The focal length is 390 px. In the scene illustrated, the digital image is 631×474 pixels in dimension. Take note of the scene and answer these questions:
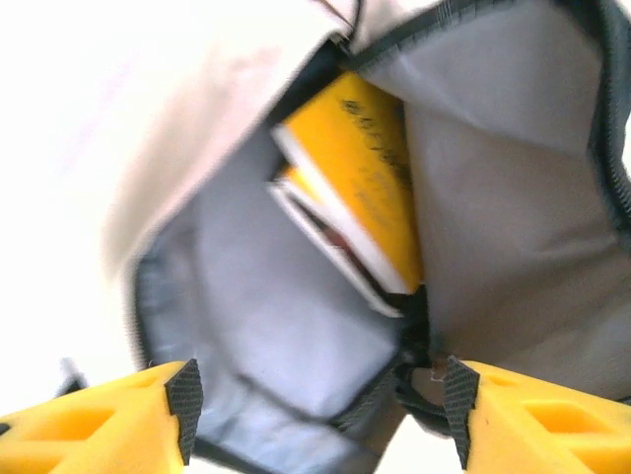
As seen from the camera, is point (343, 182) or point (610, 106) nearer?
point (610, 106)

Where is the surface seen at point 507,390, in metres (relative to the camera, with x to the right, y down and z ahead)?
(0.036, 0.029, 0.073)

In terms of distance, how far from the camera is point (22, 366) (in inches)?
7.20

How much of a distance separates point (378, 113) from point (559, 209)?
169mm

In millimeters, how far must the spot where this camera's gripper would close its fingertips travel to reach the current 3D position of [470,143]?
116

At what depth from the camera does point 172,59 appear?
0.235 metres

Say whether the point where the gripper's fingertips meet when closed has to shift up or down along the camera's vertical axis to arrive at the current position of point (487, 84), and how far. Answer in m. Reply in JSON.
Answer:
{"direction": "up", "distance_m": 0.090}

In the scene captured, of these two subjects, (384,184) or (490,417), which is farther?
(384,184)

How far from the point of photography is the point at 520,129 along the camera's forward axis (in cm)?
14.1

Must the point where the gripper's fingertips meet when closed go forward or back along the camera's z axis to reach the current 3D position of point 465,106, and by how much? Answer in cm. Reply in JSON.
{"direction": "forward", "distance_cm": 5.5}

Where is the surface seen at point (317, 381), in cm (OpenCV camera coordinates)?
(0.1, 10.5, 28.0)

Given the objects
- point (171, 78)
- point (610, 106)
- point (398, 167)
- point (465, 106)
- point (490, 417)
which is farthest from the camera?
point (398, 167)

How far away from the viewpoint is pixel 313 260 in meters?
0.290

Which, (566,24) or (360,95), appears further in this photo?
(360,95)

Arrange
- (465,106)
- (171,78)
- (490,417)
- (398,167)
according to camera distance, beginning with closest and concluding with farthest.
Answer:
(490,417), (465,106), (171,78), (398,167)

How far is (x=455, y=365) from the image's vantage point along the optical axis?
0.088 meters

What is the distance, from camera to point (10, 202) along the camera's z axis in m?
0.186

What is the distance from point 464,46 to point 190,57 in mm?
169

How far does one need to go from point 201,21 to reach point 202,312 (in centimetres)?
18.3

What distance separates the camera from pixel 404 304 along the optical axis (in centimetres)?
31.1

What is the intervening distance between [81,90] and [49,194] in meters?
0.060

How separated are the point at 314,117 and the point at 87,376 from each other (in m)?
0.198

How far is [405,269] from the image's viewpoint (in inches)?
11.36

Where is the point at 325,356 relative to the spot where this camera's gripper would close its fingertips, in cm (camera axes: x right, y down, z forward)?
(0.6, 5.4, 19.3)

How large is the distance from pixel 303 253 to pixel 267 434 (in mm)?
124

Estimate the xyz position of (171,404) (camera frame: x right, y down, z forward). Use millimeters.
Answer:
(-29, 34, 78)

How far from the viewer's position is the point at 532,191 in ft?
0.481
